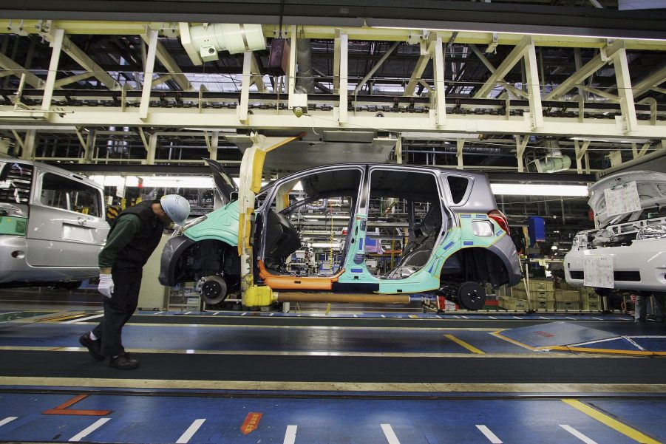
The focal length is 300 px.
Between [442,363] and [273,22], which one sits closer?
[442,363]

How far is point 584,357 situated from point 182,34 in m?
5.48

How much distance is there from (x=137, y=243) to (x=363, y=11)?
3472 millimetres

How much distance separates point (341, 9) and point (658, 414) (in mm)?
4426

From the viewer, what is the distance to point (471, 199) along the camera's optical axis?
11.1 ft

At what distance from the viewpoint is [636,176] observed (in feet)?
12.6

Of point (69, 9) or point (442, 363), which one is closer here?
point (442, 363)

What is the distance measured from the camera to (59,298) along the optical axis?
985cm

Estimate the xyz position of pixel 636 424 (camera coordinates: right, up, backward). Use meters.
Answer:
(1.68, -1.12, -1.66)

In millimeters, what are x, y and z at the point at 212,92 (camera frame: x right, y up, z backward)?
(-1704, 1829, -4238)

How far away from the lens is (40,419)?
5.20 feet

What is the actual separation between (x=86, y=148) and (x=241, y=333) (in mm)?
5183

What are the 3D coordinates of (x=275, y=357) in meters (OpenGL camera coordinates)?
(-0.52, -1.22, -2.70)

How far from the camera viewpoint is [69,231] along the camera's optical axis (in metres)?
3.70

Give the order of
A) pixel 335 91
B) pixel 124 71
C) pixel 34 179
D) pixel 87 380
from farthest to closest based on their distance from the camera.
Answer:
1. pixel 124 71
2. pixel 335 91
3. pixel 34 179
4. pixel 87 380

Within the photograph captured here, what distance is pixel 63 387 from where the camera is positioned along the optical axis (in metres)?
1.96

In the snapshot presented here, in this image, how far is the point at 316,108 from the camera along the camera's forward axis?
13.6 ft

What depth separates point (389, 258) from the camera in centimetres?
1686

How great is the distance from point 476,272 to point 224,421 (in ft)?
9.93

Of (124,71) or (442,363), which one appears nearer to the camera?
(442,363)

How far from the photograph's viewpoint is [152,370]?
230cm

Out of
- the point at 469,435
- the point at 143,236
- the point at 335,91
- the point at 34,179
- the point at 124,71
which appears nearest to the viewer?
the point at 469,435

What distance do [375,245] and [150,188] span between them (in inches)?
339
